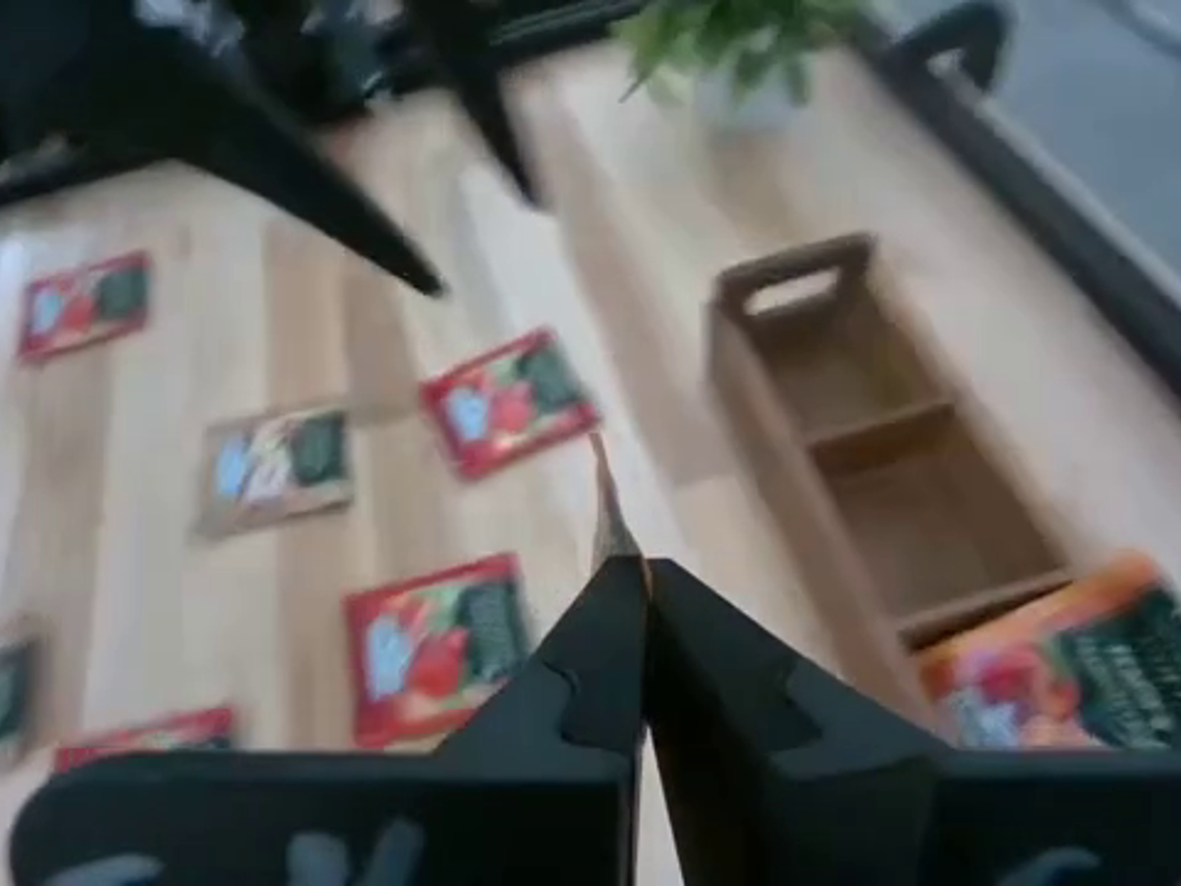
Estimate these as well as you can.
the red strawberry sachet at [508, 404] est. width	70 millimetres
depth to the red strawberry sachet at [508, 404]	391 millimetres
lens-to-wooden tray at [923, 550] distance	313 millimetres
